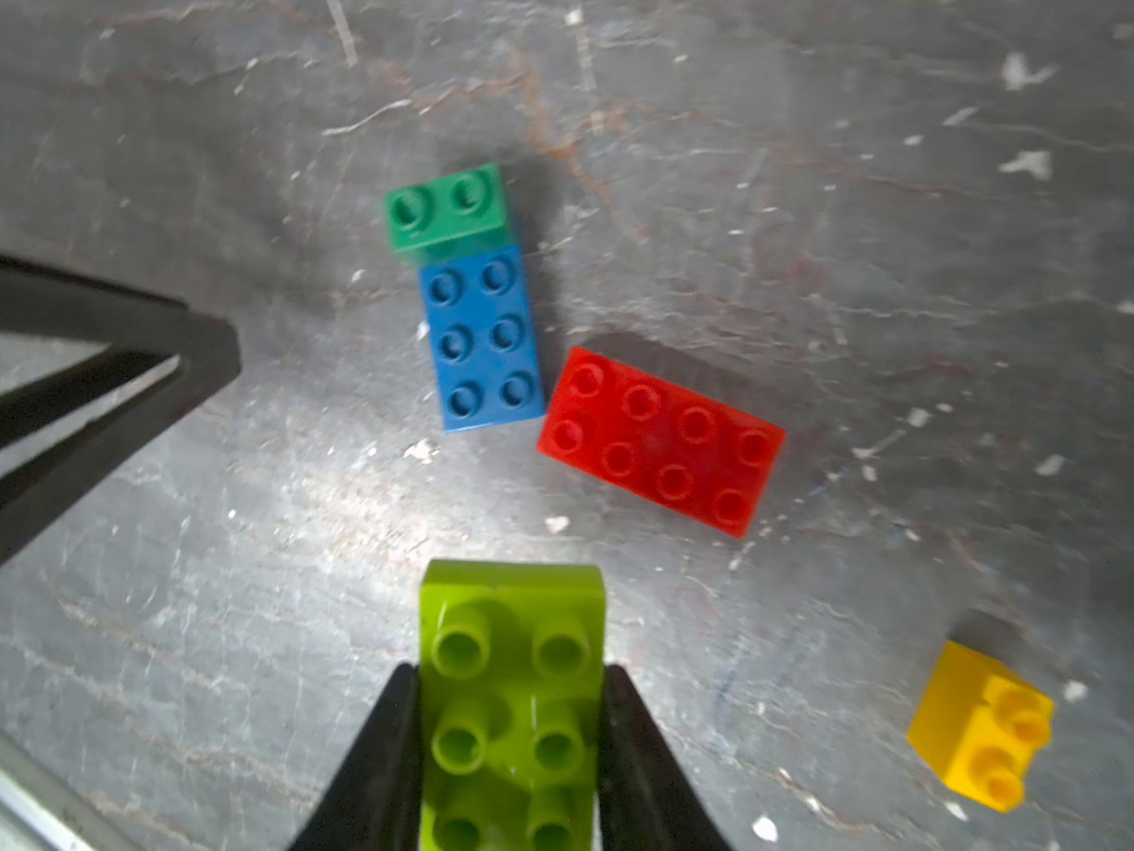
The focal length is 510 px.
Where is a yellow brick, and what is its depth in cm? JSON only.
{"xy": [981, 720], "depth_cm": 13.4}
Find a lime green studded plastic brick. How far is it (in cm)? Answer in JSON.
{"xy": [511, 621], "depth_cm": 8.2}
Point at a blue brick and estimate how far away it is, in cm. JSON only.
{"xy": [476, 298], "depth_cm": 15.1}
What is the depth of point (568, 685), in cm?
8.3
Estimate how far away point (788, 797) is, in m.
0.158
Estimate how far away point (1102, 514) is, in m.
0.141
